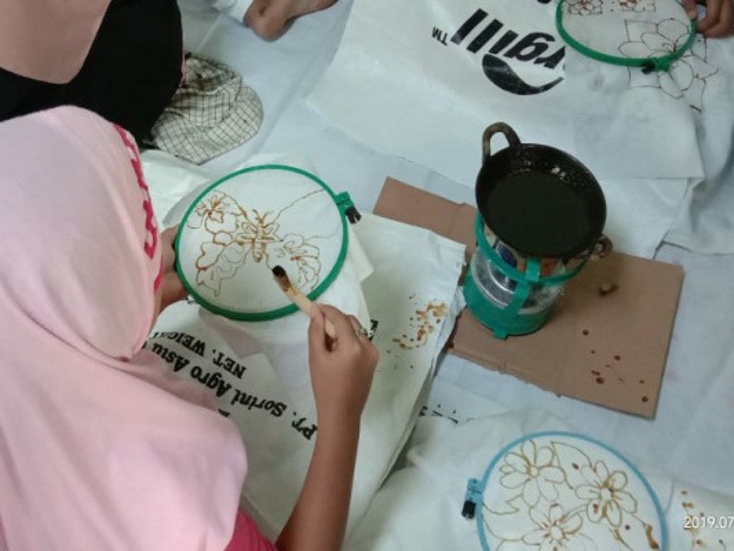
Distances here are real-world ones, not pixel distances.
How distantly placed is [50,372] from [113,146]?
0.15 m

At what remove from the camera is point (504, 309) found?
0.87 meters

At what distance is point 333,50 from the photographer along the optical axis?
119 centimetres

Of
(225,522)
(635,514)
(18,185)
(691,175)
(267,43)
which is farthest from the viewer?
(267,43)

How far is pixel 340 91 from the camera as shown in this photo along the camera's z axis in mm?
1128

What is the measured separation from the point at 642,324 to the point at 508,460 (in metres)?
0.27

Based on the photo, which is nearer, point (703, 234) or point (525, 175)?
point (525, 175)

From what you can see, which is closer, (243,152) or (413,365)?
(413,365)

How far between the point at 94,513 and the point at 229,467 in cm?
9

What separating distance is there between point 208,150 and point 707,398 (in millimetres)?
710

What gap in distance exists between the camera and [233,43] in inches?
47.3

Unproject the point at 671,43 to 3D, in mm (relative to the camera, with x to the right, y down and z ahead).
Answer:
(427, -326, 1099)

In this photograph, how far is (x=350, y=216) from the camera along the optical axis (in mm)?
937

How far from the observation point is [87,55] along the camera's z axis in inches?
36.9

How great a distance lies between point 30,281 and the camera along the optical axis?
422 mm

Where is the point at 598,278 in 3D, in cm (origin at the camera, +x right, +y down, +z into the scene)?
(29, 0, 97)

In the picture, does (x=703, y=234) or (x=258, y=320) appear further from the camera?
(x=703, y=234)

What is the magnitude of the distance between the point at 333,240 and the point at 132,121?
0.35 metres

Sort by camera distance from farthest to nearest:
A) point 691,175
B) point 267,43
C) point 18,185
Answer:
point 267,43, point 691,175, point 18,185

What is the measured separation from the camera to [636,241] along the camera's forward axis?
101cm

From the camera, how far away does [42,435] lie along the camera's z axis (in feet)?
1.51

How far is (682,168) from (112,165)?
78 centimetres

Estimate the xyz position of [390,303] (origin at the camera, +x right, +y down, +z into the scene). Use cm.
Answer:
(3, 3, 91)
